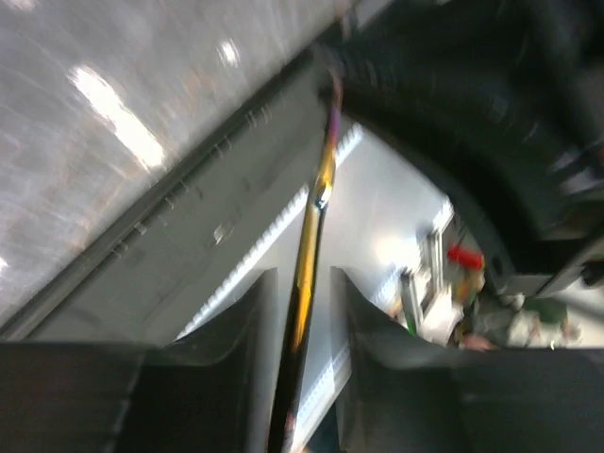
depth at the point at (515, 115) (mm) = 103
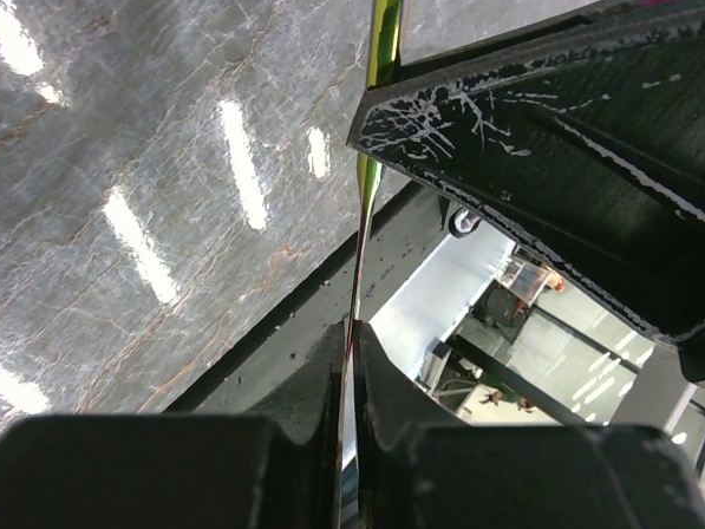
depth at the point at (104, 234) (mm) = 143
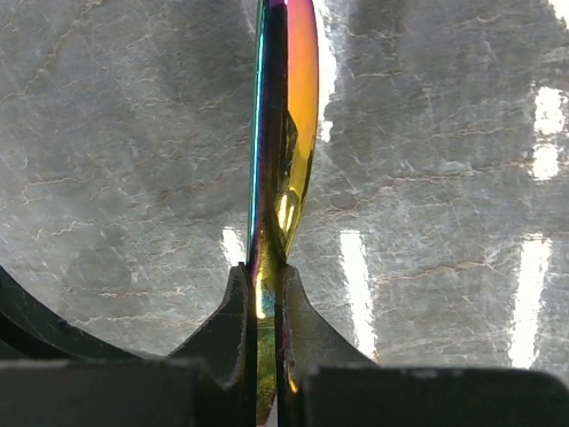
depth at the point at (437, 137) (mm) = 169
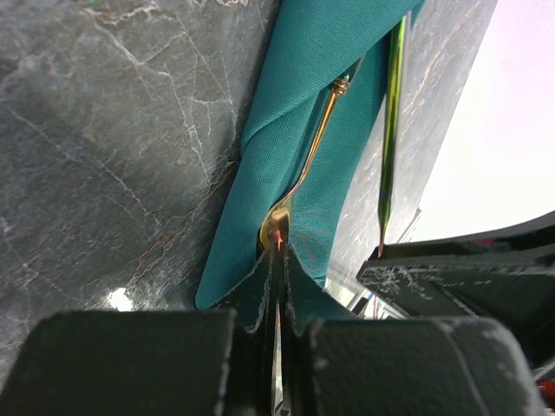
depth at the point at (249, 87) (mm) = 108
